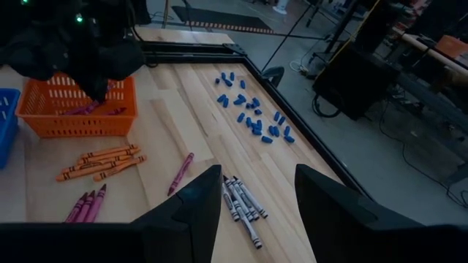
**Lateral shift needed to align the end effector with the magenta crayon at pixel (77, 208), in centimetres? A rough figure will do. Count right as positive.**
-22

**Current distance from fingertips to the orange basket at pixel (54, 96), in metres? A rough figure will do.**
0.44

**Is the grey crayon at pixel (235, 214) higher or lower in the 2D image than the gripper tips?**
lower

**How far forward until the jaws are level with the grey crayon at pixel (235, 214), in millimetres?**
208

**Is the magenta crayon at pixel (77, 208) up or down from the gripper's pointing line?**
down

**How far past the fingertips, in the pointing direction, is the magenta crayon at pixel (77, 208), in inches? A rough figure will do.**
6

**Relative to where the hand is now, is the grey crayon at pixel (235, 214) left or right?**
left

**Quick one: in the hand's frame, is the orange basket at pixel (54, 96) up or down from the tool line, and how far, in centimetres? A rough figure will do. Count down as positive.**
3

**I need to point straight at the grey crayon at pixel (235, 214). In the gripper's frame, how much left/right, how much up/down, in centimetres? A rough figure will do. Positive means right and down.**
[-1, 20]

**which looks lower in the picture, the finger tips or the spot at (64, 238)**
the spot at (64, 238)

